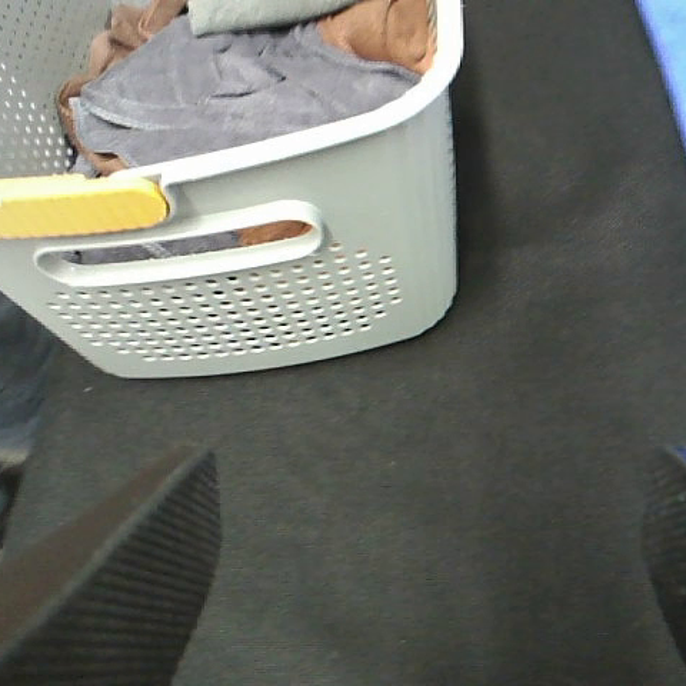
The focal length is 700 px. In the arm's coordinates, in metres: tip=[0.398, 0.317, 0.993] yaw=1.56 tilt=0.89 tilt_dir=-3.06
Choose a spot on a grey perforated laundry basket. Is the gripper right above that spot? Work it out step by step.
Grey perforated laundry basket: pixel (266, 243)
Going straight down, the gripper lands at: (478, 641)
Offset right in the image ~ -0.086 m
Offset up in the image ~ 0.149 m
Image right, in the arm's axes = (cos(yaw), sin(yaw)) = (cos(1.56), sin(1.56)) = (0.011, 1.000)
Image up, in the arm's axes = (-sin(yaw), cos(yaw)) = (-1.000, 0.011)
Move = offset right * image right + offset up * image up = -0.086 * (0.011, 1.000) + 0.149 * (-1.000, 0.011) = (-0.150, -0.084) m
Goal = tip + move = (0.398, 0.317) + (-0.150, -0.084) = (0.248, 0.233) m
Length of the move = sqrt((-0.150)**2 + (-0.084)**2) = 0.172 m
Lined up (within 0.02 m)? 0.172 >= 0.02, so no
